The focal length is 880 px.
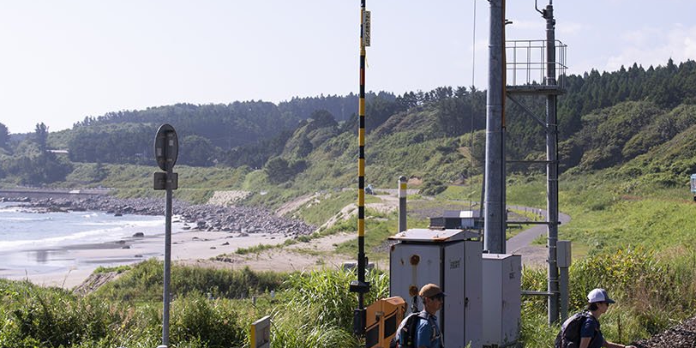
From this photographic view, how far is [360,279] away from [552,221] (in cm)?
480

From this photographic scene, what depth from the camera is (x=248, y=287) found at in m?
37.1

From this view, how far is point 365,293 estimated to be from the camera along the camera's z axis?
12.7m

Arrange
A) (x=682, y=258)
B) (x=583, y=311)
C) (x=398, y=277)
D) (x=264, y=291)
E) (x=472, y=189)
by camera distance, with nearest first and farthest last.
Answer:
(x=583, y=311), (x=398, y=277), (x=682, y=258), (x=264, y=291), (x=472, y=189)

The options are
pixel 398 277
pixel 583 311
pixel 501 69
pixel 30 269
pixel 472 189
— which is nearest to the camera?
pixel 583 311

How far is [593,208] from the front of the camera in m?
65.3

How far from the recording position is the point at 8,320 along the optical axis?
12563mm

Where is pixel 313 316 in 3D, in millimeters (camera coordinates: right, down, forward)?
(-491, 2083, 12952)

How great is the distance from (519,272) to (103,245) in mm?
68640

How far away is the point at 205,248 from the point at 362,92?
6152 centimetres

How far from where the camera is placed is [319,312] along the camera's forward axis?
13.1 m

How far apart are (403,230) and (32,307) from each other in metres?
5.66

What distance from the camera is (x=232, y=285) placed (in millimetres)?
37056

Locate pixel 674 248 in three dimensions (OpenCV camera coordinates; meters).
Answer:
(11.97, 2.73, 31.39)

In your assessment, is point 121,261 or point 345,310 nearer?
point 345,310

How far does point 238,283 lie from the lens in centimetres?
3741

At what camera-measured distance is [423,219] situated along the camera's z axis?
56.5 metres

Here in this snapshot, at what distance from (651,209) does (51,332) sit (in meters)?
49.5

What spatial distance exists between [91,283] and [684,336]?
34454mm

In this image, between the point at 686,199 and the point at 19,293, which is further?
the point at 686,199

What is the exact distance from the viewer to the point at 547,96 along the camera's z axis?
15404 millimetres

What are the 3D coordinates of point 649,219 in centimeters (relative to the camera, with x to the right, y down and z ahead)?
(1797, 274, 5107)

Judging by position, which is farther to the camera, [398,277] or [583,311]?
[398,277]
